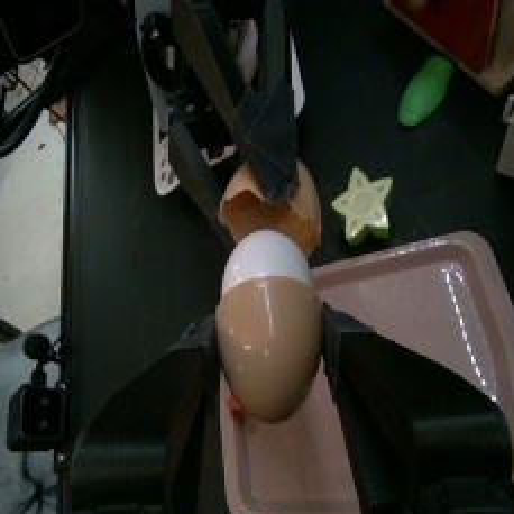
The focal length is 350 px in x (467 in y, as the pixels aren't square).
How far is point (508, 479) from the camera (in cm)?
7.1
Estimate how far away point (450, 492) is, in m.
0.070
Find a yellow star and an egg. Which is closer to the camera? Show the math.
Yellow star: at (362, 207), depth ≈ 27.6 cm
Egg: at (268, 315), depth ≈ 11.6 cm
Depths: 11.6 < 27.6
Closer: egg
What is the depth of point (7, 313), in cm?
170.4
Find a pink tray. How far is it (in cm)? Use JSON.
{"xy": [445, 299], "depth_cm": 25.8}
